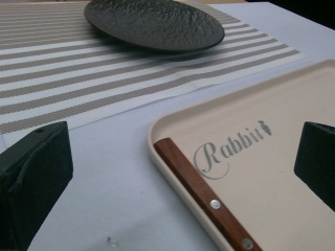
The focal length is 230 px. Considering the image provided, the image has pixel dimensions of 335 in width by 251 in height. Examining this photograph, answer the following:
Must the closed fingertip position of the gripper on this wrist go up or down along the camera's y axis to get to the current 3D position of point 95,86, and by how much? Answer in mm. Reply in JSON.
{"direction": "up", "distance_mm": 42}

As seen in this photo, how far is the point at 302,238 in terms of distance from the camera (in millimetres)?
155

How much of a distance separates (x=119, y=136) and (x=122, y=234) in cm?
8.0

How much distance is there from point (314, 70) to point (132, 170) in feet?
1.07

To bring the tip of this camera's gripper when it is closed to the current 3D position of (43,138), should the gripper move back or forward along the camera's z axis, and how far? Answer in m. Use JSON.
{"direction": "back", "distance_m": 0.039}

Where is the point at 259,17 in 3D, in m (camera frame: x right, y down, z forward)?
(0.209, -0.248, 0.526)

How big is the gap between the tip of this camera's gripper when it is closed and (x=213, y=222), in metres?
0.07

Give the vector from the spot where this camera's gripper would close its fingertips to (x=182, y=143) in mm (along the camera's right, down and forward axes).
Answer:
(7, 13, 80)

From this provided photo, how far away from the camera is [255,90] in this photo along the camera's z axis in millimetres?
271

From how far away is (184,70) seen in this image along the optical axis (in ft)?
0.93

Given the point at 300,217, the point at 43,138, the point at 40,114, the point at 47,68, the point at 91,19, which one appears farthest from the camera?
the point at 91,19

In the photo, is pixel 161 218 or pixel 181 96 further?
pixel 181 96

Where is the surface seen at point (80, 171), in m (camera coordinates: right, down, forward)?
(-0.062, 0.033, 0.158)

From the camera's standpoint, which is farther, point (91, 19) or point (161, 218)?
point (91, 19)

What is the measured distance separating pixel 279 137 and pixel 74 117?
0.632ft

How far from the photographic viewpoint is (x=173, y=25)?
36.6 centimetres

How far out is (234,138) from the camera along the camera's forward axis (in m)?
0.21

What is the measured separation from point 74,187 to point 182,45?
23.2cm

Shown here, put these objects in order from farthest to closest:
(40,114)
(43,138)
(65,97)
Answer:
(65,97), (40,114), (43,138)

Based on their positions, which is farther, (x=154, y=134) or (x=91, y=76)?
(x=91, y=76)

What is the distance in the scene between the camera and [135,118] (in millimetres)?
207

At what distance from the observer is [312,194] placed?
18.2 centimetres

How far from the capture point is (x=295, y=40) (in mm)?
455

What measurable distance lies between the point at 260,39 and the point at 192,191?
372 millimetres

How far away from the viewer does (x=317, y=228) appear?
16.2 cm

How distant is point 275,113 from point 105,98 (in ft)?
0.60

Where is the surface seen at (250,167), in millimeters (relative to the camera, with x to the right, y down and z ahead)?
(68, 35, 189)
